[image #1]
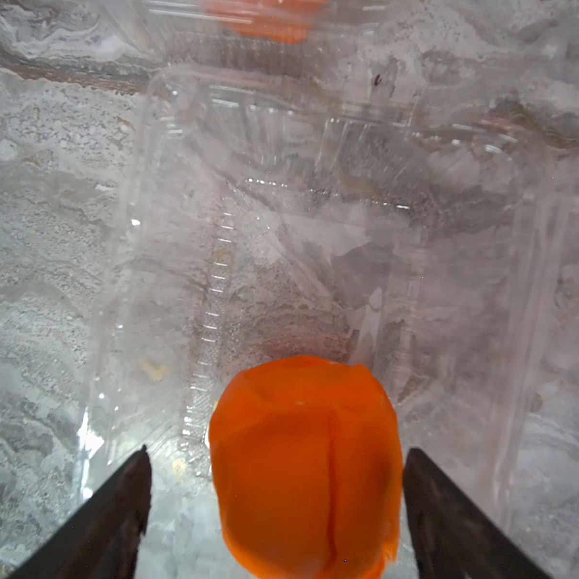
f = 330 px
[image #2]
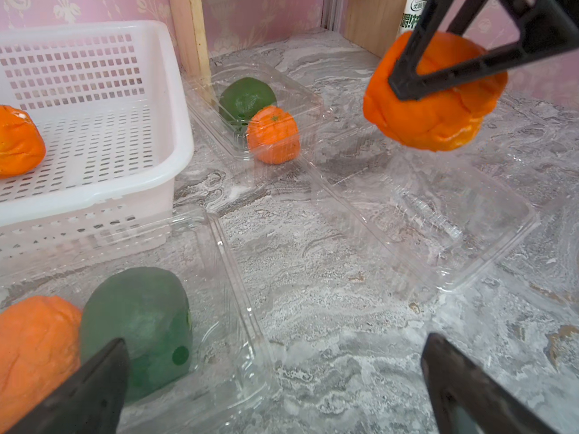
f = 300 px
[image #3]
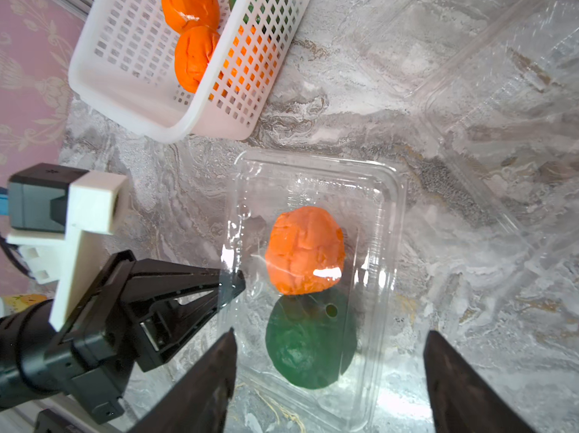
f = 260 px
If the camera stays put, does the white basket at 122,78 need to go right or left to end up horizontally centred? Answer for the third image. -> right
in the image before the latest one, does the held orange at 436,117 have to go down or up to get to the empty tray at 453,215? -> down
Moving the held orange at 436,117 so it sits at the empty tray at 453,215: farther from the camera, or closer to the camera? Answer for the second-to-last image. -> farther
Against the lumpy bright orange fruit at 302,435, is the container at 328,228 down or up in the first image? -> up
